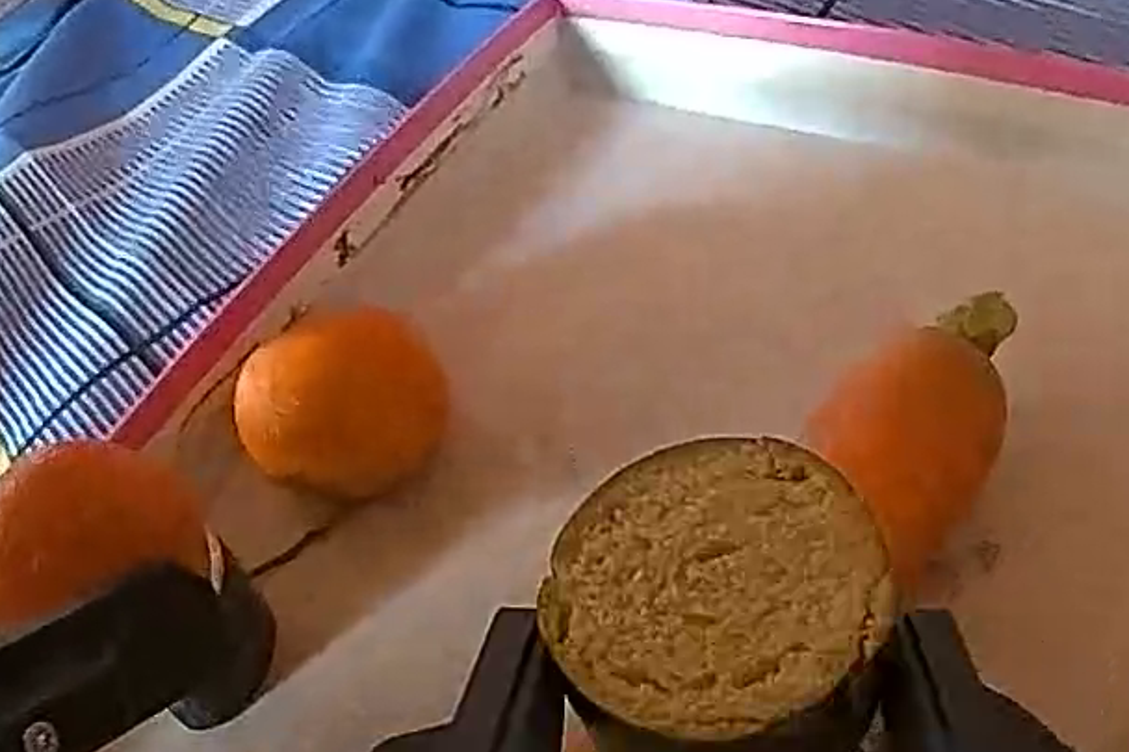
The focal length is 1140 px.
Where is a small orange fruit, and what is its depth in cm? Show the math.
Pixel: (337, 409)
Edges: (289, 327), (395, 486)
Size in the image = √((395 - 289)² + (486 - 327)²) = 191 px
Real size ≈ 3.5 cm
Depth = focal length × real size / size in the image = 1140 × 3.5 / 191 = 20.9 cm
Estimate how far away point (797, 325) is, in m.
0.228
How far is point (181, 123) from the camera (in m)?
0.340
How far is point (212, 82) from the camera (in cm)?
35.4
